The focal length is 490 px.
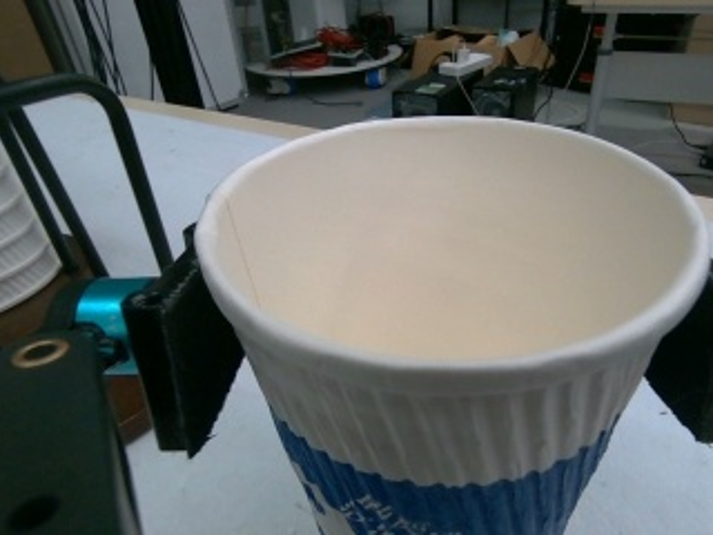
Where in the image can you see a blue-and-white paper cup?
[453, 344]

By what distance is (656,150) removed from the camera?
186.1cm

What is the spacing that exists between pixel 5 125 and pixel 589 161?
25.7 centimetres

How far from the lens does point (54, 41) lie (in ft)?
5.74

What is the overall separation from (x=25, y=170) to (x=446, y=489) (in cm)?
26.4

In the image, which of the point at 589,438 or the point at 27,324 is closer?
the point at 589,438

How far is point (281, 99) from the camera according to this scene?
2851 millimetres

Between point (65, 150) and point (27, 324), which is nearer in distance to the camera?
point (27, 324)

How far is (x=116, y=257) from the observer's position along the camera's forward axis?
1.014 feet

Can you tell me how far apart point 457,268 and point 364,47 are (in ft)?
10.27

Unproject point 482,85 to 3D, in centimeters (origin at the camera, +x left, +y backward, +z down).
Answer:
(-43.5, -163.5, -62.4)

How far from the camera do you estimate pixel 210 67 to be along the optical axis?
2241 mm

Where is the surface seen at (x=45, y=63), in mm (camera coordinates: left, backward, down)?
(1073, -1745, -708)

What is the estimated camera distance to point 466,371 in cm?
4.9

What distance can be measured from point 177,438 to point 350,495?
3.1 centimetres

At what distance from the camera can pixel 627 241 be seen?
82 mm

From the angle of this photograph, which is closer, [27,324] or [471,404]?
[471,404]

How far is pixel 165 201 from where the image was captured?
36.7 cm
